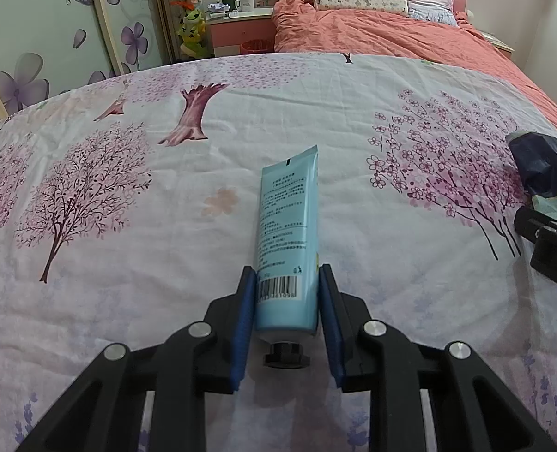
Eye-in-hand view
[request] Taking depth into account, what's the distance between point column 349, row 312 and point column 310, row 5? (in inches) Reply in plain English.
[reply] About 72.3 in apart.
[request] I want to know how far point column 314, row 213 is from the camera. (in inches) Reply in plain English.
[reply] I'd say 5.1 in.
[request] Point column 310, row 5 farther than point column 166, row 99 by? (in inches) Reply in plain English.
[reply] It's 42.6 in farther away.
